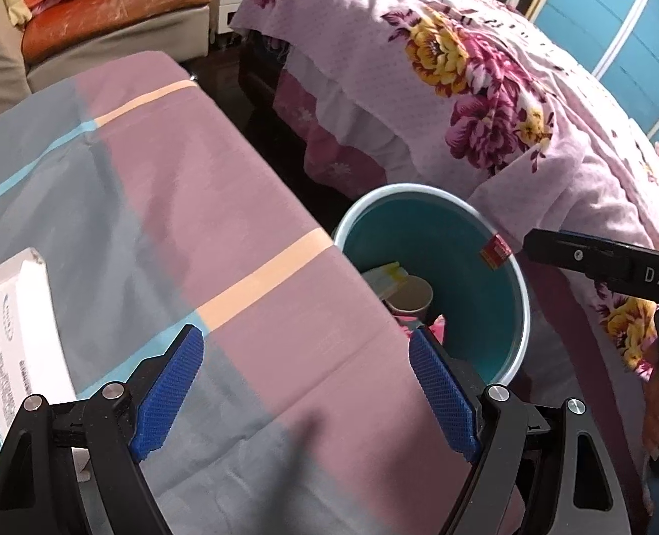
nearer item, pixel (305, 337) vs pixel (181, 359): pixel (181, 359)
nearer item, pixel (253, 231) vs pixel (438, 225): pixel (253, 231)
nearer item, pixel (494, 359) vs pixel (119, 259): pixel (119, 259)
